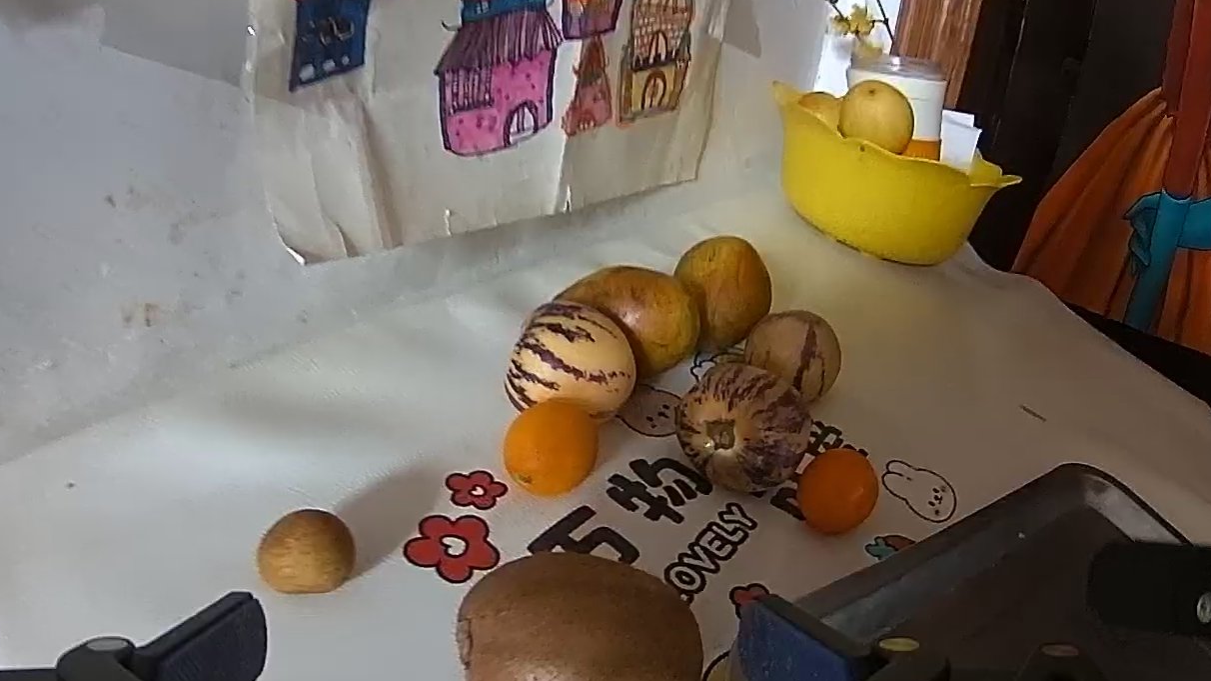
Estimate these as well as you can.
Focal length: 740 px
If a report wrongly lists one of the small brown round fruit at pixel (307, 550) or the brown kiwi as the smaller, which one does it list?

The brown kiwi.

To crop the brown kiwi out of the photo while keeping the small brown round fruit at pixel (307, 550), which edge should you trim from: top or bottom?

Bottom.

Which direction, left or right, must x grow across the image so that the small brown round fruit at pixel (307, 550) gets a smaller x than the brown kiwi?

Right.

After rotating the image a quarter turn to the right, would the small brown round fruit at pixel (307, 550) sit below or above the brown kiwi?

Above.

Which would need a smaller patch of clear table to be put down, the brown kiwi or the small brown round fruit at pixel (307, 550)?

The small brown round fruit.

